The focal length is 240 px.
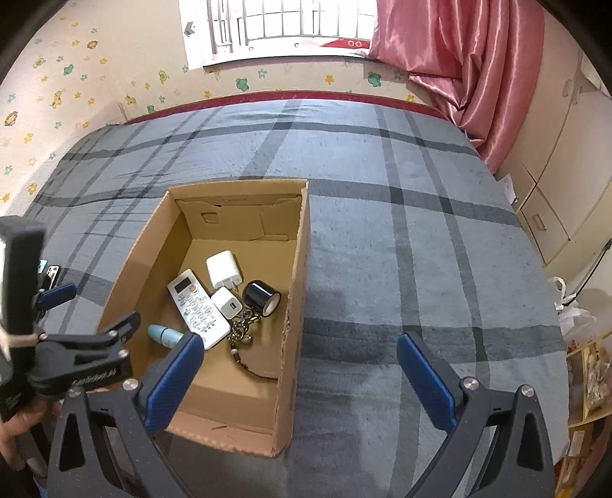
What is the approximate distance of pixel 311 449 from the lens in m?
0.204

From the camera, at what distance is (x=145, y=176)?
541mm

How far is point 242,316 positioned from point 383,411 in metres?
0.209

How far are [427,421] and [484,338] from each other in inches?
5.91

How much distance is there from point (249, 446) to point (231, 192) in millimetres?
291

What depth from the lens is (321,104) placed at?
0.693 metres

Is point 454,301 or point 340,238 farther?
point 340,238

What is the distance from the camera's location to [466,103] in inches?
28.18

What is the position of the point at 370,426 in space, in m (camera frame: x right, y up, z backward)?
(0.077, -0.182, -0.216)

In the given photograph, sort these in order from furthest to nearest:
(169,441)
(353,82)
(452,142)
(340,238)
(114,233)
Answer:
1. (353,82)
2. (452,142)
3. (114,233)
4. (340,238)
5. (169,441)

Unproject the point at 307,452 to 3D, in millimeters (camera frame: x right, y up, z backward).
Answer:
(6, -205, -201)

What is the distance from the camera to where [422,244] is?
0.360m

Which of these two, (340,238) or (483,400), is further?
(340,238)

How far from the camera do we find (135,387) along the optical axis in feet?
0.201

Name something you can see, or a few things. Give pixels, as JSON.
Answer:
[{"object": "pink curtain", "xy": [459, 58]}]

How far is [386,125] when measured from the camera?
24.22 inches

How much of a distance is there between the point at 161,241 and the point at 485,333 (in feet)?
1.599

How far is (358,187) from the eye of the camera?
1.469 ft
